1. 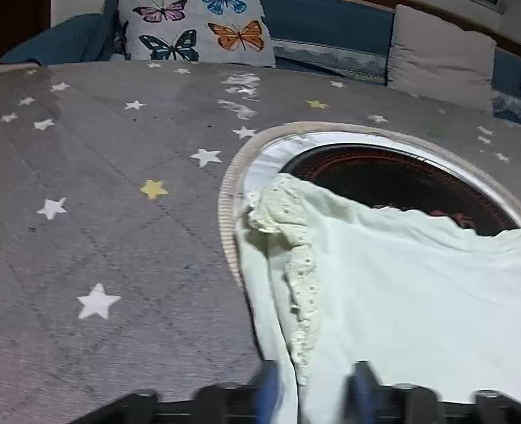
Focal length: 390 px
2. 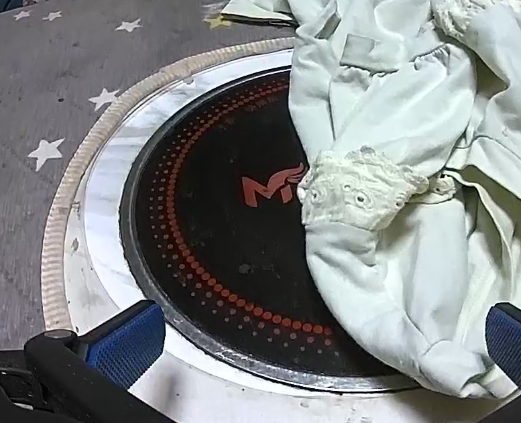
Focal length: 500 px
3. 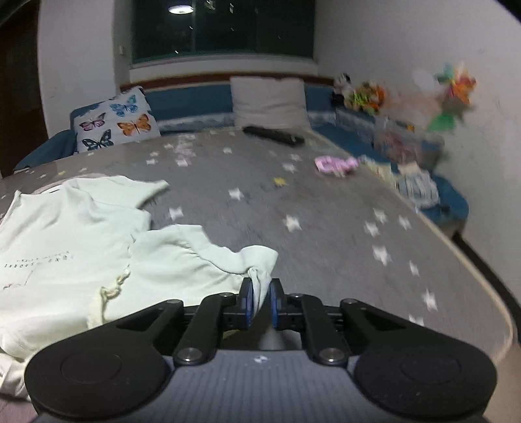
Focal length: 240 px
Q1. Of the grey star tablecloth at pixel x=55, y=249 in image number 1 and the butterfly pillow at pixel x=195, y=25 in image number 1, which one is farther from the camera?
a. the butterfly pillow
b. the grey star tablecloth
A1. a

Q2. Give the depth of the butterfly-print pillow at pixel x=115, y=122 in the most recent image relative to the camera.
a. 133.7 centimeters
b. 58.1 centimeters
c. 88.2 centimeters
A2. a

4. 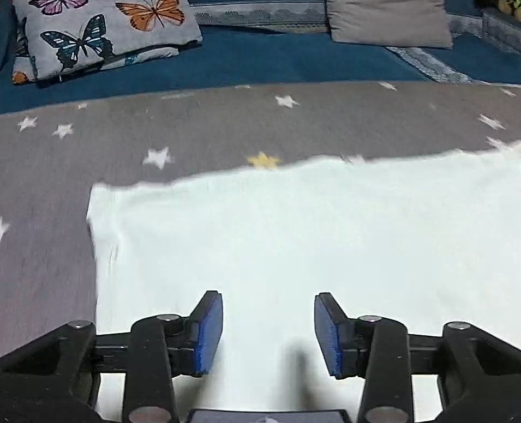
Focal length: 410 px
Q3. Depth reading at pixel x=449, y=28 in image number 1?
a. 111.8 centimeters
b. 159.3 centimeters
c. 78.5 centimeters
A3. b

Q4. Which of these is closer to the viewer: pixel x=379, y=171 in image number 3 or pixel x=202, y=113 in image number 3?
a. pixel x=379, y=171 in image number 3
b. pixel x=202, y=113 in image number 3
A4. a

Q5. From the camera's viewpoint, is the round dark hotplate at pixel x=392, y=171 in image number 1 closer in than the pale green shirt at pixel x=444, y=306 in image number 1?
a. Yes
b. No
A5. b

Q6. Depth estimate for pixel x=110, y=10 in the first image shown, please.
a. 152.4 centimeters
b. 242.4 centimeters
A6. a

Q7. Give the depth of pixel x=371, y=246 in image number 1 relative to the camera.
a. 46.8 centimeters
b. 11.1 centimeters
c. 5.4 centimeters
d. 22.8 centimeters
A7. d

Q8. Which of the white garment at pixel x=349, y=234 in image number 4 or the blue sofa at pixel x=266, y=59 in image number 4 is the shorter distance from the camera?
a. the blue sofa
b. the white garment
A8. b

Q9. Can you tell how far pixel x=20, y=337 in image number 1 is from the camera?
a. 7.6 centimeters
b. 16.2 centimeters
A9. b

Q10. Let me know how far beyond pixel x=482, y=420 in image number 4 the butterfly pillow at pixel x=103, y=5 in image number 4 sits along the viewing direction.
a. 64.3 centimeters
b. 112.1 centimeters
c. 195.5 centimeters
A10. b

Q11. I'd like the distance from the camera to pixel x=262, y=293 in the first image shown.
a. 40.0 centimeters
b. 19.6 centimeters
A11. b

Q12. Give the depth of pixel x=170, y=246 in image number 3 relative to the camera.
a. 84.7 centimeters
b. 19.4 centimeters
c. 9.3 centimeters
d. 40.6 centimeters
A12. b

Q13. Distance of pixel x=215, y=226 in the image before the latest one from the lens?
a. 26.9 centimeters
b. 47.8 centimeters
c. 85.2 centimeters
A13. a

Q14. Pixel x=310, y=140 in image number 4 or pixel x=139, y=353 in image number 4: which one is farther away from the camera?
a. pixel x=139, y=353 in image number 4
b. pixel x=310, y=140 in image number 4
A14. b

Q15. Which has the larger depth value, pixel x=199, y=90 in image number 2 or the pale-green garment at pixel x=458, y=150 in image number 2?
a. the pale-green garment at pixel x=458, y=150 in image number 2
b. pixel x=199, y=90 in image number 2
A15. b

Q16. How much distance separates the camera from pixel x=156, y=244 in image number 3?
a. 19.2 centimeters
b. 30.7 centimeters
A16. a

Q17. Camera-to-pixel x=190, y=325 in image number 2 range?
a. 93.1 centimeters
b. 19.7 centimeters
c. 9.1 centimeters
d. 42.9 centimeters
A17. b

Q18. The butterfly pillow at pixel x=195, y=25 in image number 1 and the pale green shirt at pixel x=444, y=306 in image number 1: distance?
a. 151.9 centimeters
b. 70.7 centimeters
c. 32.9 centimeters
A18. a

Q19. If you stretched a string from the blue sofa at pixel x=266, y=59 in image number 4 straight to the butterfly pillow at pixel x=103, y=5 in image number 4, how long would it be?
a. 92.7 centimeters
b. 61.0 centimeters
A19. b

